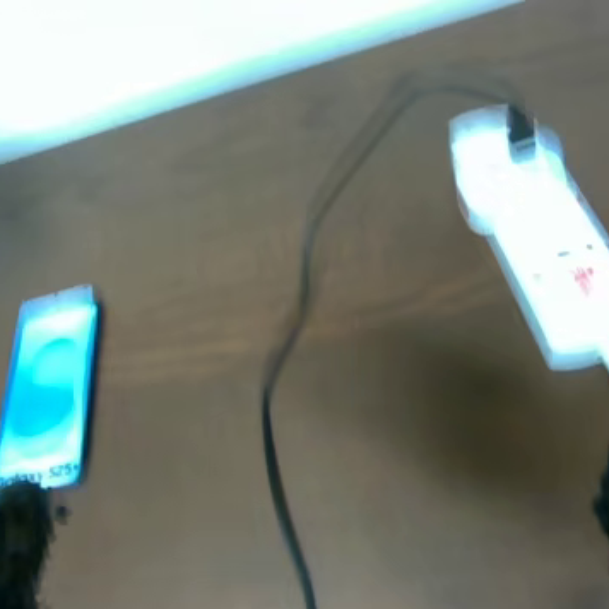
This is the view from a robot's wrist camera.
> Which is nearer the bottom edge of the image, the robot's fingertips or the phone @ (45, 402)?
the robot's fingertips
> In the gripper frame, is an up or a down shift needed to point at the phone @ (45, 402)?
down
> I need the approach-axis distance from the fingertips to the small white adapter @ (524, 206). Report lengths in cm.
~30.5 cm
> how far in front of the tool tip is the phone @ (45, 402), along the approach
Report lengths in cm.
~27.1 cm
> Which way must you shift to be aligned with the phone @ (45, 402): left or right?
left
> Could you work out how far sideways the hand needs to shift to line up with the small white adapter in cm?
right: 15.1 cm
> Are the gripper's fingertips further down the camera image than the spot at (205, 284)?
yes
